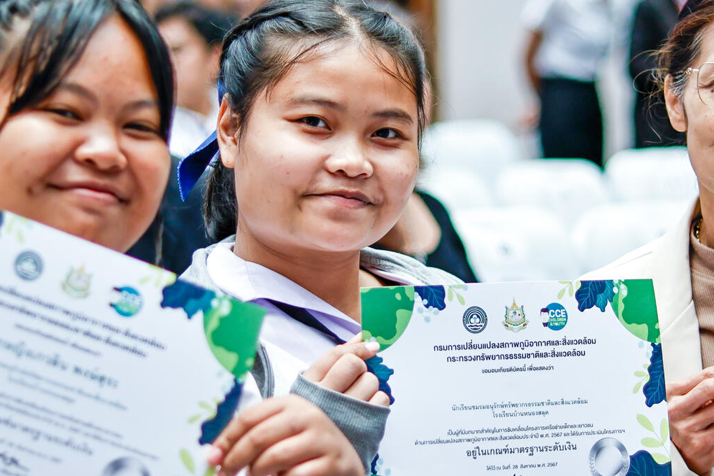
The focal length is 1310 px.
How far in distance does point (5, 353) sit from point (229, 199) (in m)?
0.71

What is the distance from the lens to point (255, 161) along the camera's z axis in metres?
1.62

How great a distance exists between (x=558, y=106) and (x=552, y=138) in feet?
0.62

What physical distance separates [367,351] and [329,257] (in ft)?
0.75

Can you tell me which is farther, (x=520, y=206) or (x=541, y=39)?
(x=541, y=39)

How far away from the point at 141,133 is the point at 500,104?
6.91 m

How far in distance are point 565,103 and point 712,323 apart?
5.52 meters

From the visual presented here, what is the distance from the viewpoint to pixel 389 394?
148cm

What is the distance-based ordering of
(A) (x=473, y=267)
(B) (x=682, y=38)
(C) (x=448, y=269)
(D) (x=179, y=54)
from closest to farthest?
(B) (x=682, y=38) → (C) (x=448, y=269) → (A) (x=473, y=267) → (D) (x=179, y=54)

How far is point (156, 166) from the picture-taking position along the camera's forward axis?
4.40 feet

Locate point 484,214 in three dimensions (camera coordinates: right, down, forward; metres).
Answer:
(0.35, -0.07, 3.64)

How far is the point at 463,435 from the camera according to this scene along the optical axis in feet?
4.92

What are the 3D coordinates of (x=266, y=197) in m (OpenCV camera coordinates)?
(-0.11, -0.05, 1.61)

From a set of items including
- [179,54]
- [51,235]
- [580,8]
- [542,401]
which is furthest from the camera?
[580,8]

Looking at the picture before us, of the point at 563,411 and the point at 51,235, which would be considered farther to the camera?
the point at 563,411

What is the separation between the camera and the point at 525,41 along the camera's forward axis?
766 cm

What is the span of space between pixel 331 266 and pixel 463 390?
0.27m

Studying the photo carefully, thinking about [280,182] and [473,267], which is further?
[473,267]

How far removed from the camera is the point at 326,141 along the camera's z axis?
160cm

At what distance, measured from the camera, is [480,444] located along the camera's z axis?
1501 mm

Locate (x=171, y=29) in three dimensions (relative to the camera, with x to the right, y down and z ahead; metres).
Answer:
(-0.59, -0.67, 4.19)

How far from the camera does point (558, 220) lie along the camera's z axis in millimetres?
4090

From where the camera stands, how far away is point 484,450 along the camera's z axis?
59.0 inches
